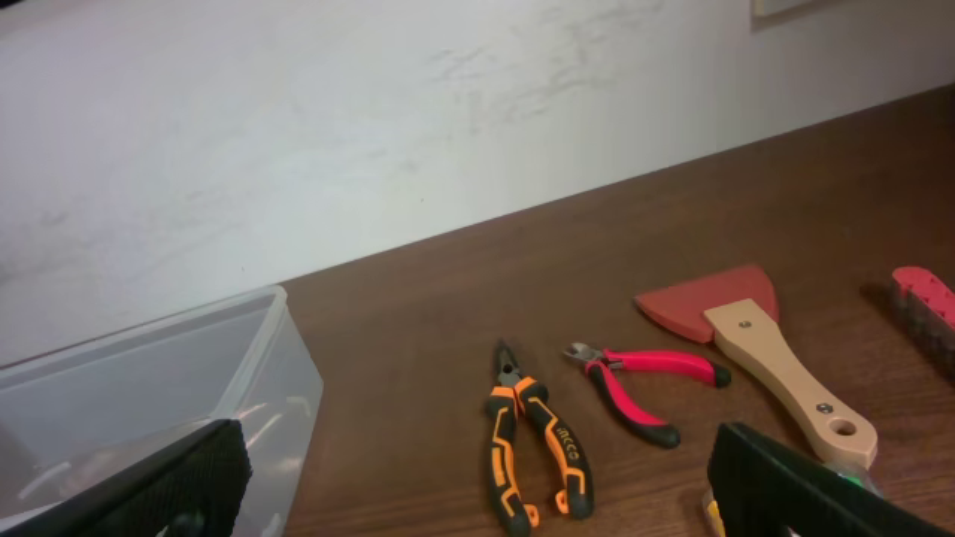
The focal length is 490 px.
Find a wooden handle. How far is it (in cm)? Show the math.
Location: (761, 342)
Edge pixels: (718, 306), (869, 467)
Apparent span = √((869 − 718)² + (467 − 306)²) = 221 px
Actual span ≈ 12.9 cm
Distance from the camera = focal length × actual span ÷ apparent span = 490 × 12.9 ÷ 221 = 28.6 cm
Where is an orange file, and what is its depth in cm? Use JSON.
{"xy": [928, 303], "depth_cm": 28.0}
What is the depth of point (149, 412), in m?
0.423
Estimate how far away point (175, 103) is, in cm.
56.8
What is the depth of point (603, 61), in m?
0.550
